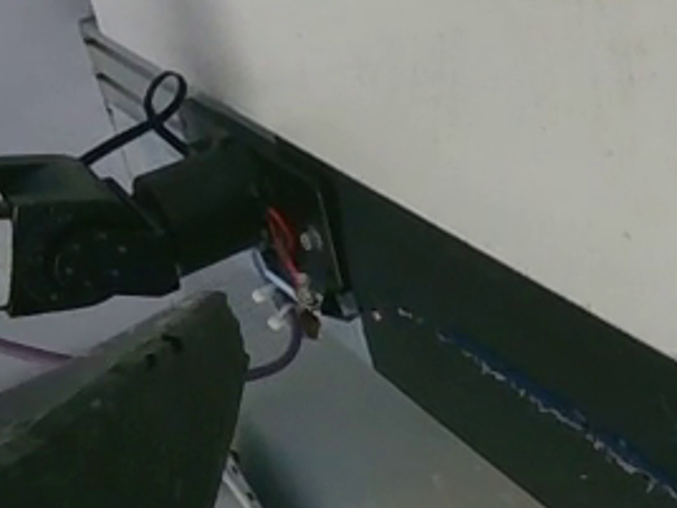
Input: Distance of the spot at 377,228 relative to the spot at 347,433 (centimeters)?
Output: 21.4 cm.
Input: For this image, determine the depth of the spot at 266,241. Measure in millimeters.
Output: 648 mm.
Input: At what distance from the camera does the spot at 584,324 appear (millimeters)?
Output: 399 mm.
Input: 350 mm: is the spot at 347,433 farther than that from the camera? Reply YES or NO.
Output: YES.
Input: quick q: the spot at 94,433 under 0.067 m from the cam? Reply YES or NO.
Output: NO.
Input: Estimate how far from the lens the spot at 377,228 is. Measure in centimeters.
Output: 53.2 cm.
